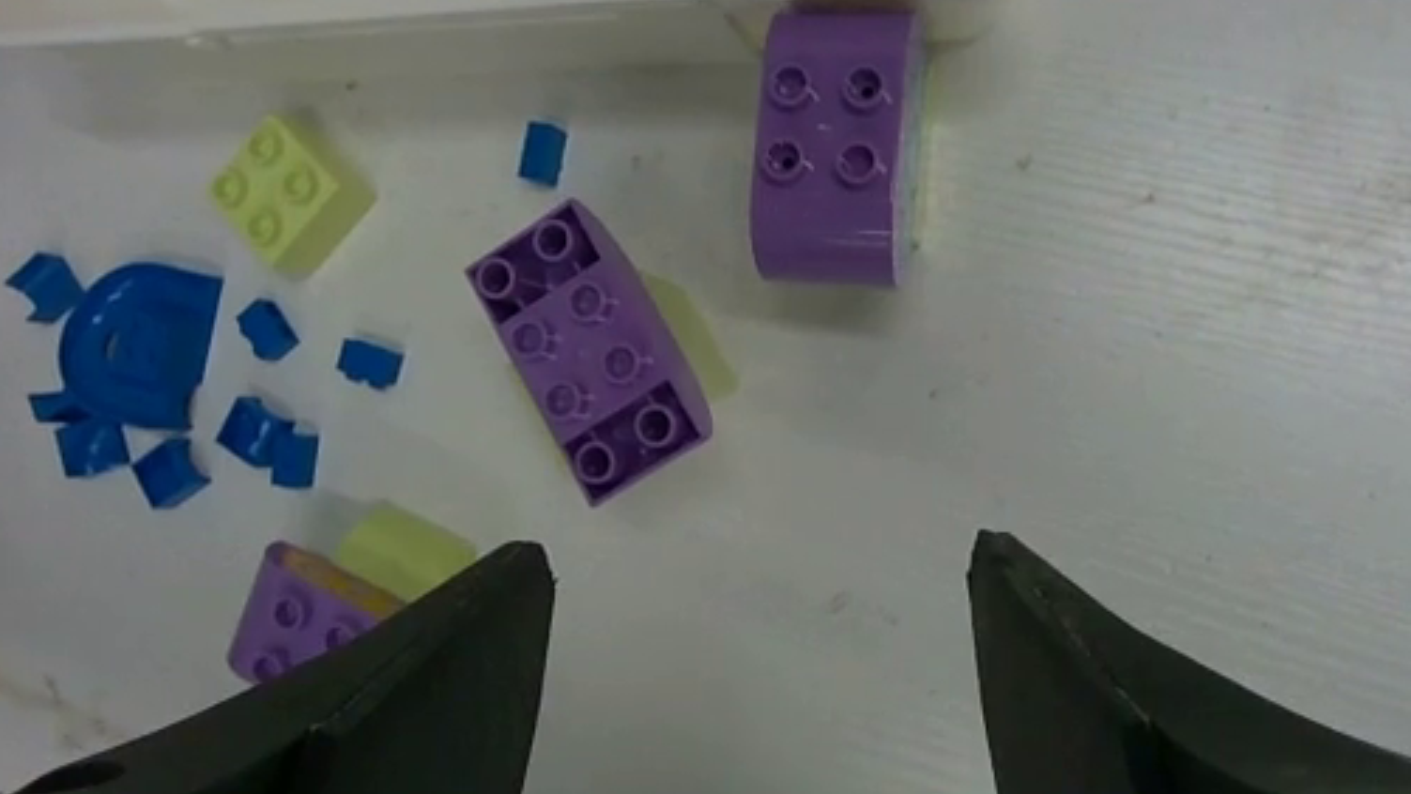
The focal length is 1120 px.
A point one quarter of the way from the yellow-green brick at <294, 204> toward the chunky purple rounded block at <587, 339> lies on which side of the yellow-green brick at <294, 204>, right or left?
[a] left [b] right
Answer: b
Turn the image a quarter turn counterclockwise. Which of the yellow-green brick at <294, 204> or the chunky purple rounded block at <587, 339> would then be further right?
[a] the chunky purple rounded block [b] the yellow-green brick
Answer: a
When the chunky purple rounded block at <587, 339> is spotted after the yellow-green brick at <294, 204> during a straight side-to-side glance across the photo, toward which side, left or right, is the glance moving?
[a] left [b] right
Answer: b
